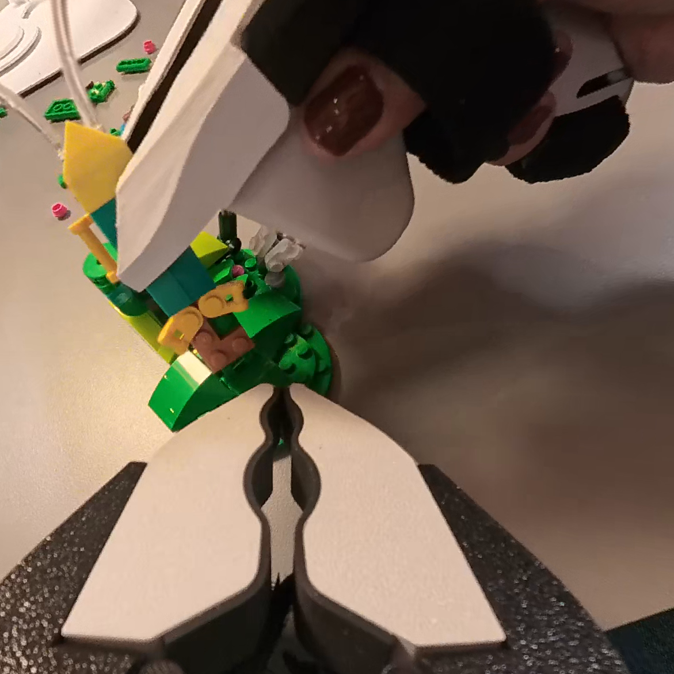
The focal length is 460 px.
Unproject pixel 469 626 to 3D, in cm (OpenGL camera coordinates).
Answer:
(1.9, -4.1, -6.2)

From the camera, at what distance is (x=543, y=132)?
0.484 feet

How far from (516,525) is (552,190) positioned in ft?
0.43

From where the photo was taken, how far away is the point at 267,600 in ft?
0.22

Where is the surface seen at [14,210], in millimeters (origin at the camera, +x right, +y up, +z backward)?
(-187, 70, -265)

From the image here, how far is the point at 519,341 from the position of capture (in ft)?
0.53

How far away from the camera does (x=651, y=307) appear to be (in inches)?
6.40

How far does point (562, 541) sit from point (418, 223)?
128 millimetres

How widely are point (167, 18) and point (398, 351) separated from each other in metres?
0.34

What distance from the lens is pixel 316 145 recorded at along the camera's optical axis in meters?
0.10

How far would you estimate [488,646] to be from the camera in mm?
60

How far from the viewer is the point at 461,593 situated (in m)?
0.07

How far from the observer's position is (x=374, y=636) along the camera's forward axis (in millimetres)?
59

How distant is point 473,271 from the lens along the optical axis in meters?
0.18

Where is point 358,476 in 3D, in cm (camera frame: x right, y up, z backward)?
(0.4, -2.9, -9.0)
